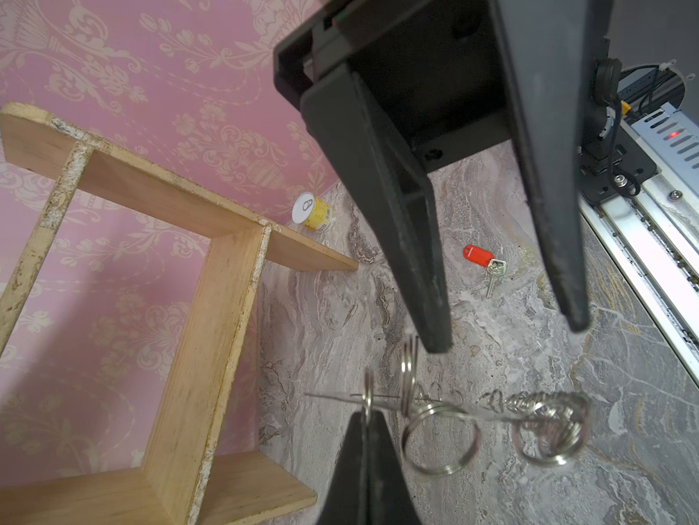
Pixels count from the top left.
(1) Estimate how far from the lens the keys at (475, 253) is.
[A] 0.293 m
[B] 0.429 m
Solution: B
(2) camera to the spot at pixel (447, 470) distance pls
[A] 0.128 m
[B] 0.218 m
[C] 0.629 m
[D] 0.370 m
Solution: D
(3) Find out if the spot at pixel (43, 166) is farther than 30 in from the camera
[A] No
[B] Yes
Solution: A
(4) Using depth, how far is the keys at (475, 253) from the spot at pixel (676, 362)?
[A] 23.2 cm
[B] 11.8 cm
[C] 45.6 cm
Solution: A
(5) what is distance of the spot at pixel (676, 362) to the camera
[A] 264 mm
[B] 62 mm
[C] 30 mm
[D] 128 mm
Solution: A
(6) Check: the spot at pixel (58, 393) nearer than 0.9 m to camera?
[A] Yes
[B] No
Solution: A
